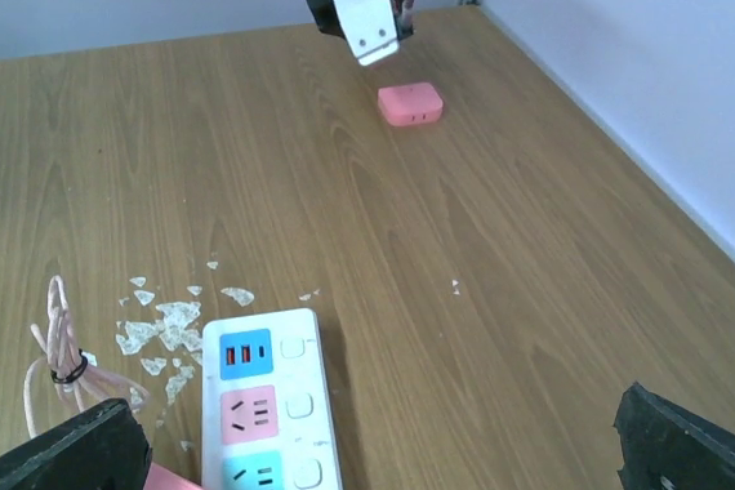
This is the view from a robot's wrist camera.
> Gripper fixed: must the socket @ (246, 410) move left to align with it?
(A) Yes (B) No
B
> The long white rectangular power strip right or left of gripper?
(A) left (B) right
A
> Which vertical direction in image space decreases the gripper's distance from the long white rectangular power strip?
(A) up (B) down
B
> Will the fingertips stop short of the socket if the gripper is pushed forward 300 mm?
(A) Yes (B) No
B
